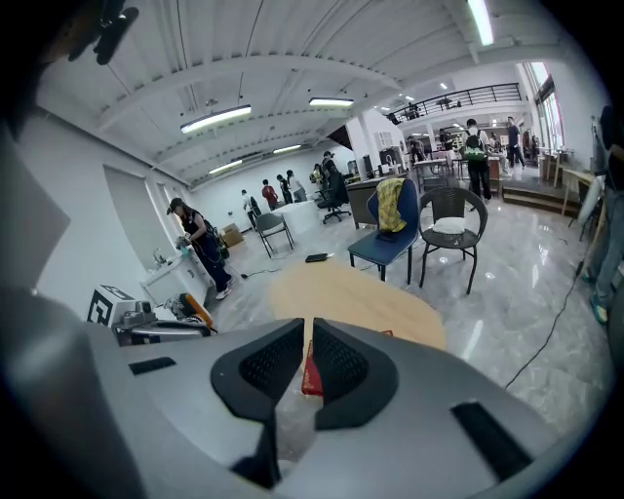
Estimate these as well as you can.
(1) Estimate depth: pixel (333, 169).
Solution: 2.95 meters
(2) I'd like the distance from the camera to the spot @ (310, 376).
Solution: 0.34 meters
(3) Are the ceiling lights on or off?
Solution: They are on.
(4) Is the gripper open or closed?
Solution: The gripper is slightly open, with a narrow gap between its jaws.
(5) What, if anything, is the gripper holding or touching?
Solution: It doesn't appear to be holding anything, though a red item is visible just beyond the gap between its jaws.
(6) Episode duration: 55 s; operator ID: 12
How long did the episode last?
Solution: The episode lasted 55 seconds.
